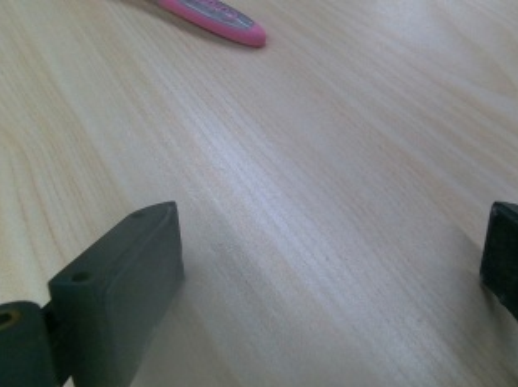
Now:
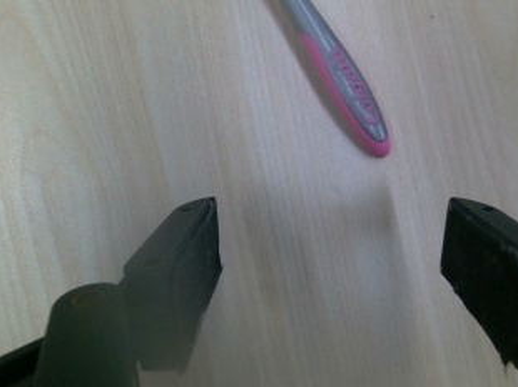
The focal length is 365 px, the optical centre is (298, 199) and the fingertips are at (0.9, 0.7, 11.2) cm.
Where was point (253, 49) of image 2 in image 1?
[134, 28]
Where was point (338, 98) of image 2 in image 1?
[202, 18]
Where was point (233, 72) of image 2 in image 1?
[120, 41]
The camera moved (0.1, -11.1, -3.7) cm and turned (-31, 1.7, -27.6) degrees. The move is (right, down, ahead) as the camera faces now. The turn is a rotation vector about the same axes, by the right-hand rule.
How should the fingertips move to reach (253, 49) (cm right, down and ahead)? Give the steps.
Match in image 1: (134, 28)
Lens distortion: small
Without the rotation = (134, 28) rotated by (31, -1.7, 27.6) degrees = (239, -480)
Disparity in y = -480 - 49 = -529 px
Pixels from centre = -480 - 199 = -679 px
Depth = (focal length * move down - pixels from centre * move ahead) / disparity = (365 * (-11.1) - (-679) * (-3.7)) / (-529) = (-4051.5 - 2512.3) / (-529) = -6563.8 / (-529) = 12.4 cm
Right of the camera = (x - centre x) * depth / focal length = (253 - 298) * 12.4 / 365 = -1.5 cm
Down from the camera = (y - centre y) * depth / focal length = (49 - 199) * 12.4 / 365 = -5.1 cm
Offset = (right, down, depth) - fingertips = (-1.5, -5.1, 12.4) - (0.9, 0.7, 11.2) = (-2.4, -5.8, 1.2) cm
Is that point where the fingertips would close? no
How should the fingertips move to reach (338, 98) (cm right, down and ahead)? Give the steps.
Match in image 1: (202, 18)
Lens distortion: small
Without the rotation = (202, 18) rotated by (31, -1.7, 27.6) degrees = (352, -425)
Disparity in y = -425 - 98 = -523 px
Pixels from centre = -425 - 199 = -624 px
Depth = (focal length * move down - pixels from centre * move ahead) / disparity = (365 * (-11.1) - (-624) * (-3.7)) / (-523) = (-4051.5 - 2308.8) / (-523) = -6360.3 / (-523) = 12.2 cm
Right of the camera = (x - centre x) * depth / focal length = (338 - 298) * 12.2 / 365 = 1.3 cm
Down from the camera = (y - centre y) * depth / focal length = (98 - 199) * 12.2 / 365 = -3.4 cm
Offset = (right, down, depth) - fingertips = (1.3, -3.4, 12.2) - (0.9, 0.7, 11.2) = (0.4, -4.1, 1.0) cm
Is that point where the fingertips would close? no
